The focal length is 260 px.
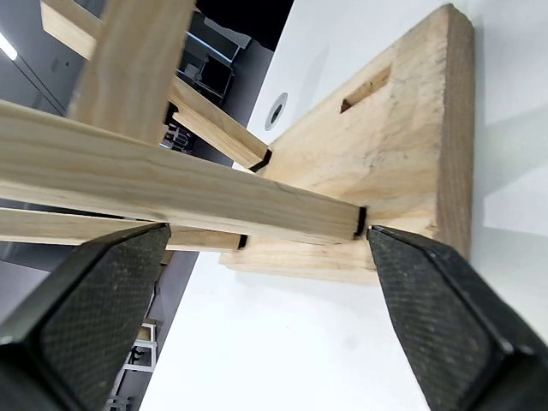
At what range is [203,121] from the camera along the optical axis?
0.847 ft

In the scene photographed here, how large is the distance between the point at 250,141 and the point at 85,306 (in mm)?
243

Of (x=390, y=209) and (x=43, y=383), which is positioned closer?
(x=43, y=383)

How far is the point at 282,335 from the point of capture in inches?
7.84

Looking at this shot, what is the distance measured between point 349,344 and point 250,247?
5.31 inches

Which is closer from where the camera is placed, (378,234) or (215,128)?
(378,234)

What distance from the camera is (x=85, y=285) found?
0.06 m

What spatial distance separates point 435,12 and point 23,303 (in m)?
0.21

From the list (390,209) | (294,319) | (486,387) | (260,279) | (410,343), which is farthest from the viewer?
(260,279)

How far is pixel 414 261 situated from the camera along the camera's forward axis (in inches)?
2.66

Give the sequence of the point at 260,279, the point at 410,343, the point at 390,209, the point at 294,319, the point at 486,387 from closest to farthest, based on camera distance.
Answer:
the point at 486,387 → the point at 410,343 → the point at 390,209 → the point at 294,319 → the point at 260,279

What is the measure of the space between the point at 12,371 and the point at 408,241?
0.319ft

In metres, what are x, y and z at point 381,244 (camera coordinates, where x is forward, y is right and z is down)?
(0.086, 0.036, 0.008)

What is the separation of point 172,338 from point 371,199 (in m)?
0.43

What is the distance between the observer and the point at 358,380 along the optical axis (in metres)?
0.13

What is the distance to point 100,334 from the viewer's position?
0.07 m

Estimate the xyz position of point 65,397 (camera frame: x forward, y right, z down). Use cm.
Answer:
(6.0, -4.9, 4.2)

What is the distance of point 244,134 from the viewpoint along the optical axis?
0.914 ft

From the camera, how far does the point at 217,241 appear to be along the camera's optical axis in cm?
26.3

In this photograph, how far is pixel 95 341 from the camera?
6.8cm

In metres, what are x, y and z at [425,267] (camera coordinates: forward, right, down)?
(0.063, 0.037, 0.012)

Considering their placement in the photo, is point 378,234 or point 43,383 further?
point 378,234
